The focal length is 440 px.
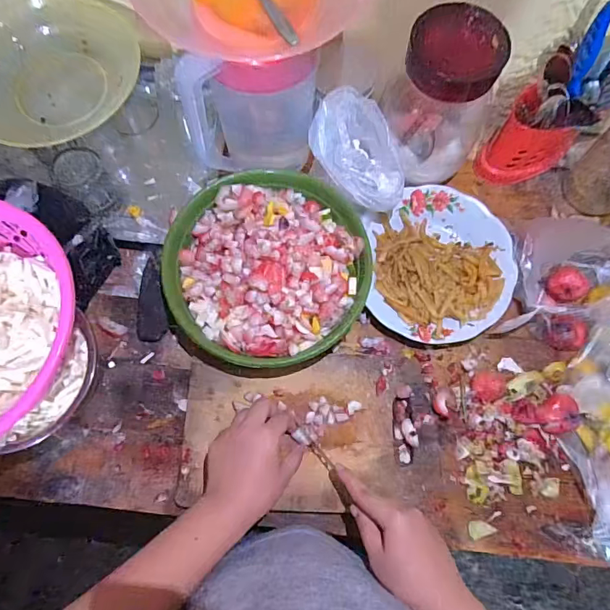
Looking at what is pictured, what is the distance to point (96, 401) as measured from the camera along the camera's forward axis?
546 millimetres

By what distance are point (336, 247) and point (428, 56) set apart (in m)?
0.230

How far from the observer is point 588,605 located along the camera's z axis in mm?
1165

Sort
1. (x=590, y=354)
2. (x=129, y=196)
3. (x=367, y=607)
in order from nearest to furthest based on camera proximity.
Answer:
1. (x=367, y=607)
2. (x=590, y=354)
3. (x=129, y=196)

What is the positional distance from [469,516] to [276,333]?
0.309 metres

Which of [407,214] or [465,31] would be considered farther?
[407,214]

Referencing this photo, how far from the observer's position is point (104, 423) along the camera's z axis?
53.9cm

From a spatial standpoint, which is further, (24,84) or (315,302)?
(24,84)

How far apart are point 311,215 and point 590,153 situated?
429 mm

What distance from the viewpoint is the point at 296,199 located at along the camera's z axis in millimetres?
568

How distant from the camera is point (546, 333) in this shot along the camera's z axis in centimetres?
56.2

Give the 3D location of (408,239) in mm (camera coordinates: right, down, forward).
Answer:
(137, -86, 583)

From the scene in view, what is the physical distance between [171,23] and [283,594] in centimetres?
50.9

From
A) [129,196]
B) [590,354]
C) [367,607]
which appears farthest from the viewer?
[129,196]

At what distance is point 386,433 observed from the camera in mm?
523

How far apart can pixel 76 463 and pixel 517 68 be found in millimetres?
761

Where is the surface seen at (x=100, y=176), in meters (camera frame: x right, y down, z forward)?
(-0.264, -0.165, 0.568)

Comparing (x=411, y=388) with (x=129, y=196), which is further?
(x=129, y=196)

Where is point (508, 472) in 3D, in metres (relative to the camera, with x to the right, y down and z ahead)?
(0.240, 0.197, 0.521)

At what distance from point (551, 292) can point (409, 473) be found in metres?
0.299

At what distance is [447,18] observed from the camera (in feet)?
1.561

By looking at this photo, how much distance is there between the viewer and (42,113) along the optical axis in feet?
1.854

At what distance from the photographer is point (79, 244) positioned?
0.544 meters
